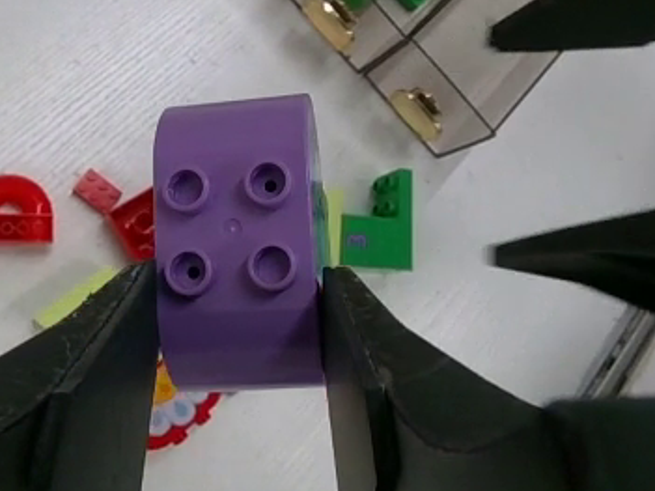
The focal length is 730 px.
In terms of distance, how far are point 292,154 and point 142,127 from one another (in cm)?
31.1

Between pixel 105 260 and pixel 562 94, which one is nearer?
pixel 105 260

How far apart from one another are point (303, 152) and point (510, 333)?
1.318ft

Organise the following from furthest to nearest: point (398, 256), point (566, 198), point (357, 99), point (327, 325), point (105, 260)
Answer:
point (566, 198) > point (357, 99) > point (398, 256) > point (105, 260) > point (327, 325)

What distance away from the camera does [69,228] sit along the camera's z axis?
0.405 metres

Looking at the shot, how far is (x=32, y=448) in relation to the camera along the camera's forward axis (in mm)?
70

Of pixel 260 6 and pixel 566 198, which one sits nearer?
pixel 260 6

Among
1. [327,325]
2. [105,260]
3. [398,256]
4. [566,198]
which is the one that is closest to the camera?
[327,325]

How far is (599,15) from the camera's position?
0.273 meters

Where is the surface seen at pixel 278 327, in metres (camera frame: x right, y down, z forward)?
(-0.009, 0.015, 0.140)

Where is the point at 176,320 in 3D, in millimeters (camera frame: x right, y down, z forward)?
(-29, 14, 140)

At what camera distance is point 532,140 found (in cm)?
53.9

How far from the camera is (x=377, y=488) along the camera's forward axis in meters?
0.077

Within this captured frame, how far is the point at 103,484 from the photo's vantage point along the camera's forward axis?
0.099 metres

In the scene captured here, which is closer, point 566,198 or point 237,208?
point 237,208

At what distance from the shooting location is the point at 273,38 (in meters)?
0.468

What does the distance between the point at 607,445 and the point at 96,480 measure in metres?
0.077

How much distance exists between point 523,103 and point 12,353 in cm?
49.6

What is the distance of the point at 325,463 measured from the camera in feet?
1.477

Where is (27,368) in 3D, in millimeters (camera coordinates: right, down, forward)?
(-38, 15, 89)

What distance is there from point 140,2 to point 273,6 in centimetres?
8.7

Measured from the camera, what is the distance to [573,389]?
0.528 meters

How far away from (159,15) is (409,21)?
0.176m
